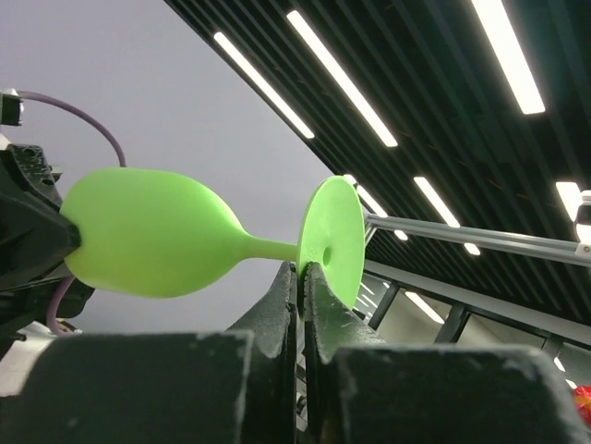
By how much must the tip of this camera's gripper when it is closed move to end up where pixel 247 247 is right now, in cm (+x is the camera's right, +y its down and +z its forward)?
(-2.7, -0.7, 3.3)

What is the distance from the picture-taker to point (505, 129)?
6.657 feet

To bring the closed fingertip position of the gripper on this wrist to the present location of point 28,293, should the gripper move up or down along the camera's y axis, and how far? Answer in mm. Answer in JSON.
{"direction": "down", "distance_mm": 45}

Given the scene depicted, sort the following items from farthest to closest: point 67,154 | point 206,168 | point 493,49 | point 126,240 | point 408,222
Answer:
point 493,49 > point 408,222 > point 206,168 > point 67,154 > point 126,240

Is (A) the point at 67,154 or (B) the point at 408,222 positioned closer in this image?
(A) the point at 67,154

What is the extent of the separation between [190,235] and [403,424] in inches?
6.66

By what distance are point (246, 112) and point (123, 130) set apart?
274 mm

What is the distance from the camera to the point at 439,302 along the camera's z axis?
4250 millimetres

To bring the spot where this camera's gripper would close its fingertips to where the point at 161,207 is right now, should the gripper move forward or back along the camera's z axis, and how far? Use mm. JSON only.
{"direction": "forward", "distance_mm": 40}

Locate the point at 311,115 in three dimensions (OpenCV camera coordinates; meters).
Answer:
(0.097, -0.908, 3.052)

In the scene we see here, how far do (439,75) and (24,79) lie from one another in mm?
1856

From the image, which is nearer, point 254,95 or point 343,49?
point 254,95

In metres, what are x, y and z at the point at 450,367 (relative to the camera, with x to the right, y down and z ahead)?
(0.013, 0.013, 0.032)

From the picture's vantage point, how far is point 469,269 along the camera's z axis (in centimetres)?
384.0

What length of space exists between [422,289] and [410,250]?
51.7cm

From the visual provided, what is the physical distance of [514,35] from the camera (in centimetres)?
144.9

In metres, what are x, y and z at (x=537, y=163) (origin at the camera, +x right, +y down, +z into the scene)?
(1.381, -0.345, 2.074)

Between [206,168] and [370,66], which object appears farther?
[370,66]

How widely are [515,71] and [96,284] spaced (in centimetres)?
186.7

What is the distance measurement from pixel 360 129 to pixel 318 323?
2.876 meters

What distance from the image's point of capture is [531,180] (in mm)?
2248

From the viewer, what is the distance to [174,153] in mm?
780

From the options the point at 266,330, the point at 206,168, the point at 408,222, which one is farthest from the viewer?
the point at 408,222

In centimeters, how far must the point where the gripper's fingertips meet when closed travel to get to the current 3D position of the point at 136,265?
9.8

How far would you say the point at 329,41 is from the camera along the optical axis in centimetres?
222.8

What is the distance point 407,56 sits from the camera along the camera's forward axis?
1956mm

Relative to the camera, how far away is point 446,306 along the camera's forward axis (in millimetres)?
4187
